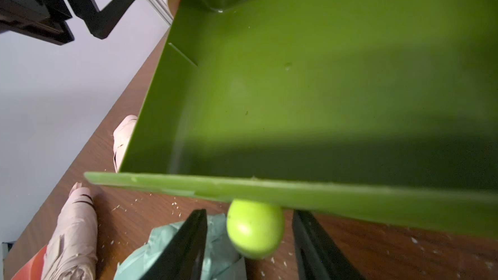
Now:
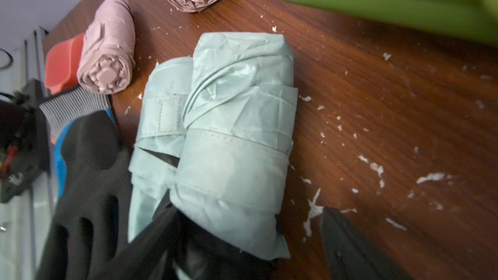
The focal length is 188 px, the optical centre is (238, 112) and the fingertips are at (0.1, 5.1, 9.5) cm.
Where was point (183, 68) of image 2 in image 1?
[138, 262]
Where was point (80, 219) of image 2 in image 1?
out of view
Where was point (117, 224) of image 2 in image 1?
out of view
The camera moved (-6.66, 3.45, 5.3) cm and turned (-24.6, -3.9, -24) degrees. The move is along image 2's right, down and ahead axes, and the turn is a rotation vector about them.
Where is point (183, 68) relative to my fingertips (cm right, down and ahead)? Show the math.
Same point in image 1: (138, 262)
Lens distortion: small, but non-square pixels can throw off triangulation
Depth ≈ 15.6 cm
Right of the camera ≈ -4.6 cm
Down from the camera ≈ -3.4 cm
Offset = (right, down, depth) − fingertips = (-4.6, -3.4, 15.6) − (0.1, 5.1, 9.5) = (-4.7, -8.5, 6.1) cm
Would closing now pinch that exact spot? no
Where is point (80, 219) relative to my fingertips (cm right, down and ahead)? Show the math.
Same point in image 1: out of view, so can't triangulate
Depth ≈ 17.2 cm
Right of the camera ≈ -14.5 cm
Down from the camera ≈ 9.1 cm
Offset = (right, down, depth) − fingertips = (-14.5, 9.1, 17.2) − (0.1, 5.1, 9.5) = (-14.6, 4.0, 7.7) cm
Would closing now pinch that exact spot? no
